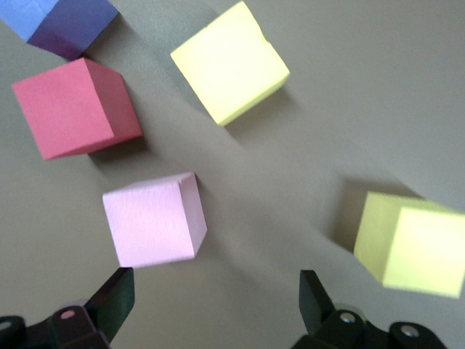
<question>Which way to the pink foam cube seen at (152, 218) from the tool tip, left or right?</question>
<answer>Left</answer>
<question>To aim the TCP right at the pink foam cube seen at (152, 218), is that up or down in the image?</question>
<answer>Up</answer>
<question>How far must the end effector move forward until its tips are level with the pink foam cube seen at (152, 218) in cm?</question>
<answer>4.8 cm</answer>
